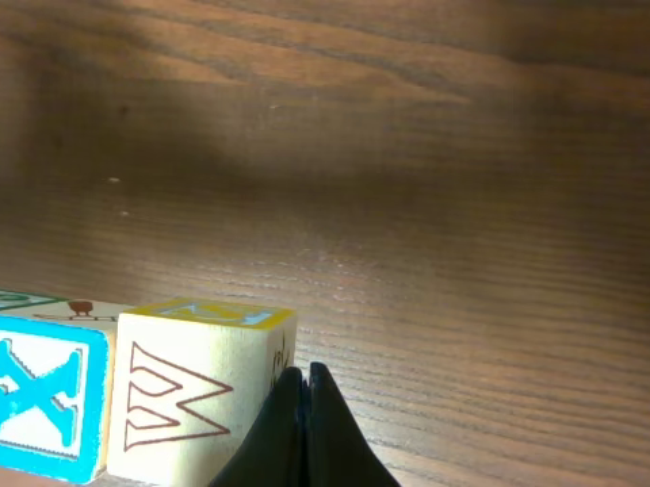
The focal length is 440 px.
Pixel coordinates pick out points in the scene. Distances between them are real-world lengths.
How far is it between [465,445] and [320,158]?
0.448 feet

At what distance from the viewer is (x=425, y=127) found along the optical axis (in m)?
0.196

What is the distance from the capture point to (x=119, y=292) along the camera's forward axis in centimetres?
20.2

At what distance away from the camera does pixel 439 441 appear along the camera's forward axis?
0.613 ft

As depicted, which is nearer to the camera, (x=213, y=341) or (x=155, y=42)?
(x=213, y=341)

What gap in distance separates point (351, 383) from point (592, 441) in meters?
0.097

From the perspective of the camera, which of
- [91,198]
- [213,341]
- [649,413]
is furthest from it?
[91,198]

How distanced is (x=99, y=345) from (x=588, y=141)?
197 millimetres

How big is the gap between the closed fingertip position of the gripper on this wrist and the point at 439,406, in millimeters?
113

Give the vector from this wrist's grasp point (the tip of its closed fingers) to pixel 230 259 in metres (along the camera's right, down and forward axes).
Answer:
(-0.036, -0.027, 0.104)

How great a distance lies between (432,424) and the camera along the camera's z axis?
187mm

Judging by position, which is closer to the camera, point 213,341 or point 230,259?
point 213,341

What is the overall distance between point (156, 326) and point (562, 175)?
0.175 meters

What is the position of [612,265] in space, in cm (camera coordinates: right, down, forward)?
(11.6, 0.9, 18.6)

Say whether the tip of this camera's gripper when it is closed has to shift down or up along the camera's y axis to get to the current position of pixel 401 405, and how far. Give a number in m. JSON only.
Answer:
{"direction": "down", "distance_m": 0.034}

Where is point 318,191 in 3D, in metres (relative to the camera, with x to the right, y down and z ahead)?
(-0.003, -0.023, 0.198)

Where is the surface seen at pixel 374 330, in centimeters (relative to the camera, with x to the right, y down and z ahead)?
(2.1, 3.8, 19.2)

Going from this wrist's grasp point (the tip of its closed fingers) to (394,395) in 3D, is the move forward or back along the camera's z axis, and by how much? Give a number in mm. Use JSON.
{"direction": "forward", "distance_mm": 95}

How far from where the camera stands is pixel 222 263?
19.9cm

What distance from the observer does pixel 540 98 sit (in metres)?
0.192

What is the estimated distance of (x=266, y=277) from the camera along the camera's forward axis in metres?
0.197

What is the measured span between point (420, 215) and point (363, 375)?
0.073m

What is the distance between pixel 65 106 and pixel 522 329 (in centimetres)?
23.8

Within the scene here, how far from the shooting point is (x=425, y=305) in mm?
191

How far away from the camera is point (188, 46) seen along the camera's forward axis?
208 mm

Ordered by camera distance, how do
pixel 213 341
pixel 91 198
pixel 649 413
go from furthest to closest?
pixel 91 198 → pixel 649 413 → pixel 213 341

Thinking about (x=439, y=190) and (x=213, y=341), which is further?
(x=439, y=190)
